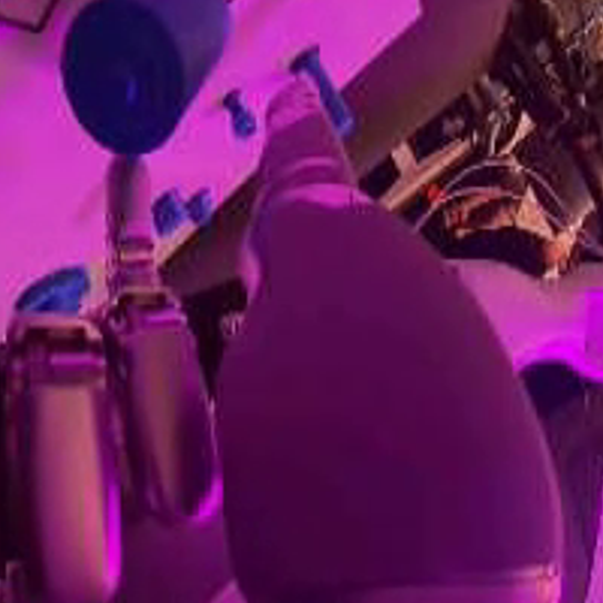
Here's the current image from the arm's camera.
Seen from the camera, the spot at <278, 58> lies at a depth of 214 mm.
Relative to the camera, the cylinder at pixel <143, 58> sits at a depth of 83 mm.
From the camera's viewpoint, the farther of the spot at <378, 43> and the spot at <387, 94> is the spot at <387, 94>.
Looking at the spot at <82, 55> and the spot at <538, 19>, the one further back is the spot at <538, 19>.
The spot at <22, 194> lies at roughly 162 mm from the camera.
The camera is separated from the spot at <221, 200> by 348 mm.
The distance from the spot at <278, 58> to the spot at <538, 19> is 604 mm.
